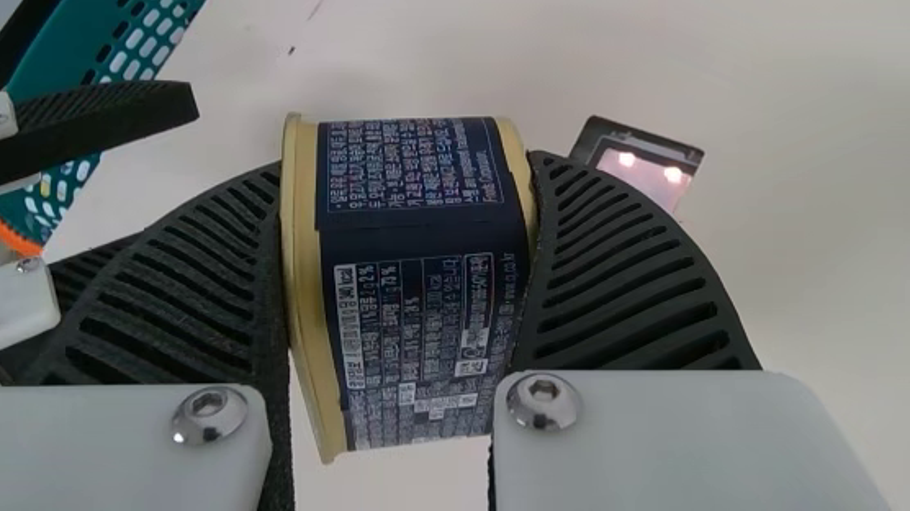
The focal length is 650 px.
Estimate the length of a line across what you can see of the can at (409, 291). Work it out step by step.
Actual size ≈ 6.3 cm
Opposite edges: (409, 120), (409, 443)
Apparent size = 443 − 120 = 323 px
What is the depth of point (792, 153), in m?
0.285
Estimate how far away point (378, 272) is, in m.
0.105
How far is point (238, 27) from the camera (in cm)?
50.2
